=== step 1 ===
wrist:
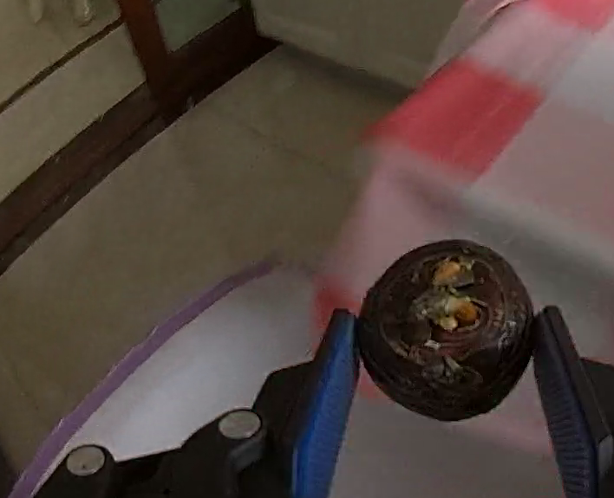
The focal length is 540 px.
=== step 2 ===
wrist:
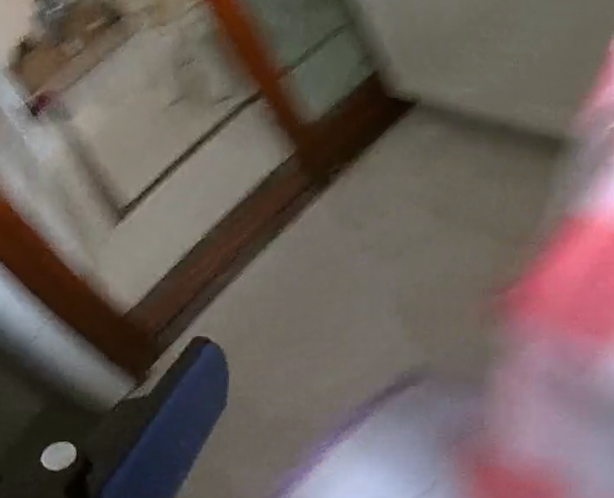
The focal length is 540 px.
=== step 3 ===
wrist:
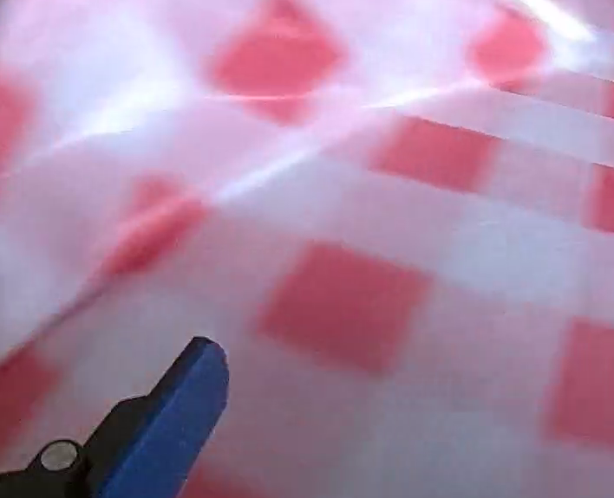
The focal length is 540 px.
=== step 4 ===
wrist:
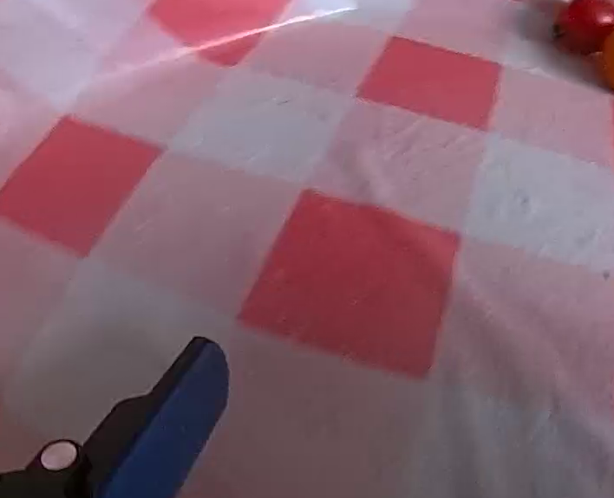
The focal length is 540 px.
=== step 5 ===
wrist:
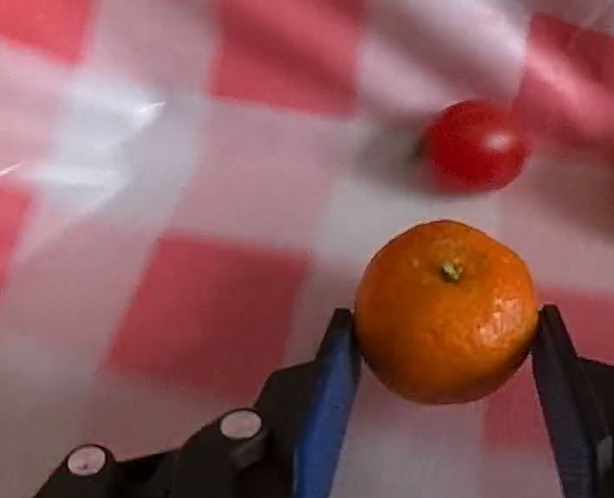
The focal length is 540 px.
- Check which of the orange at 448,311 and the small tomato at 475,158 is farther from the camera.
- The small tomato is the farther one.
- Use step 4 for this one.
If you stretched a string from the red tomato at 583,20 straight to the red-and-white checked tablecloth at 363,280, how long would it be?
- Close to 0.183 m.
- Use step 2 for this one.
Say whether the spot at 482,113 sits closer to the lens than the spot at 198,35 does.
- Yep
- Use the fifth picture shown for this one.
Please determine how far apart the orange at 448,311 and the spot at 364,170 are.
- Close to 0.089 m.
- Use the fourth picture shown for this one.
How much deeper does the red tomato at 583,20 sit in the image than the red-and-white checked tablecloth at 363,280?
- by 0.063 m
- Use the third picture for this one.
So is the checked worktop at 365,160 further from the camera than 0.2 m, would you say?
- Yep
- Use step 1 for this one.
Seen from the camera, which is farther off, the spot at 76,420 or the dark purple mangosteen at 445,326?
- The spot at 76,420.
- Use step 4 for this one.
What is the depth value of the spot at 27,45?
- Roughly 0.182 m from the viewpoint.
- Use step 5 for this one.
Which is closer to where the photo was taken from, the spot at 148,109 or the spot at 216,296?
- The spot at 216,296, by the look of it.
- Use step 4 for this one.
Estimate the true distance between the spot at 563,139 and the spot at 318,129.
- Straight line: 0.102 m.
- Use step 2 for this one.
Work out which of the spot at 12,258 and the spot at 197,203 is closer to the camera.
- The spot at 12,258 is closest.
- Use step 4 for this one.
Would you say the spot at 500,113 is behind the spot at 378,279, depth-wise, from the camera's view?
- Yep
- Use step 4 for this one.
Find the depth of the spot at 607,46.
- Estimated at 0.212 m.
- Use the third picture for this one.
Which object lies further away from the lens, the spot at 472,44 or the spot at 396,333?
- The spot at 472,44, I'd say.
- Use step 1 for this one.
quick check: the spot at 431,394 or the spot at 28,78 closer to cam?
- The spot at 431,394, I think.
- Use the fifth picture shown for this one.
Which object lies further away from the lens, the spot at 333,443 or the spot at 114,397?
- That's the spot at 114,397.
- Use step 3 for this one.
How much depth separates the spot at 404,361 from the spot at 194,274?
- Roughly 0.039 m.
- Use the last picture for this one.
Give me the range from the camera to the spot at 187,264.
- It's about 0.167 m away.
